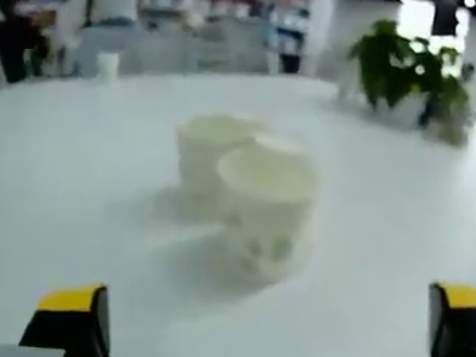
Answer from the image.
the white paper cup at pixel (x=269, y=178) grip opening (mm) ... 58
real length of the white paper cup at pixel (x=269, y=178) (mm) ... 119
